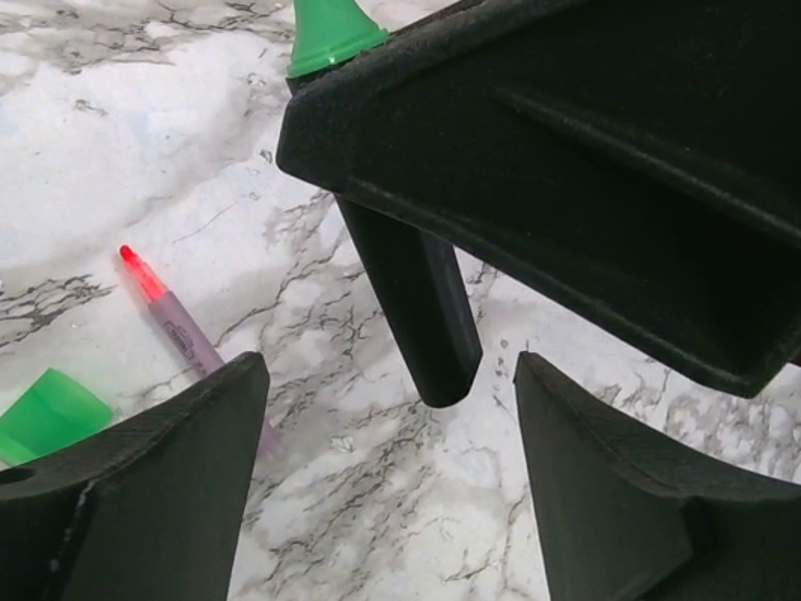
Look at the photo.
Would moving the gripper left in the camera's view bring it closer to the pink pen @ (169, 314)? Yes
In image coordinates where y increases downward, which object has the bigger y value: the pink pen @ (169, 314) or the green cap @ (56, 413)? The green cap
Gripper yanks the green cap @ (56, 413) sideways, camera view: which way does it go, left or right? Right
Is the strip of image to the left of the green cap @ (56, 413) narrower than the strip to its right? Yes
